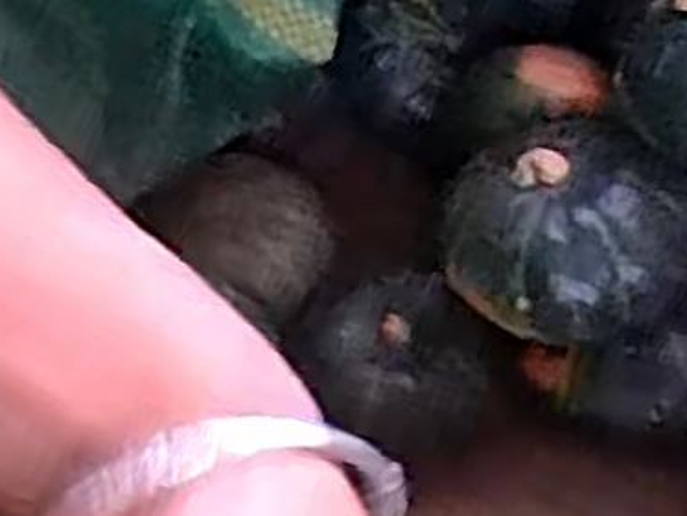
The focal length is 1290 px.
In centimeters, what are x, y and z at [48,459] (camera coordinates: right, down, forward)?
(-5.1, 3.5, 23.1)

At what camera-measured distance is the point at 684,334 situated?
44.6cm

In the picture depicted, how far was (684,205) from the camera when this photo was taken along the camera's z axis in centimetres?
43.2

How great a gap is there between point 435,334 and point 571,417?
59mm

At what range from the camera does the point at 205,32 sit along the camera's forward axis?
0.451 metres

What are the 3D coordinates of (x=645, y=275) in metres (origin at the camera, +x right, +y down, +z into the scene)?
(0.100, 0.006, 0.421)

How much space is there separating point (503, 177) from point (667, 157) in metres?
0.058

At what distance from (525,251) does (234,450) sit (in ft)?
0.788

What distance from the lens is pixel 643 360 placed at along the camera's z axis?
1.486 ft

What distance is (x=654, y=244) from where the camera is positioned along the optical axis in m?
0.423

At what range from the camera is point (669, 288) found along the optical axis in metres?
0.439

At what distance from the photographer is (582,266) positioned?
1.395 feet

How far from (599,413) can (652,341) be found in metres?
0.033

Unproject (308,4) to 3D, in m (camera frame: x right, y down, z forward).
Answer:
(-0.011, -0.085, 0.440)

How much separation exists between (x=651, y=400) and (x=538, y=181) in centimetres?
8.8

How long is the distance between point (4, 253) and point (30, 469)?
3.9cm

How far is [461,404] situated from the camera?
461mm

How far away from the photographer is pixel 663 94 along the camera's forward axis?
42.4 centimetres
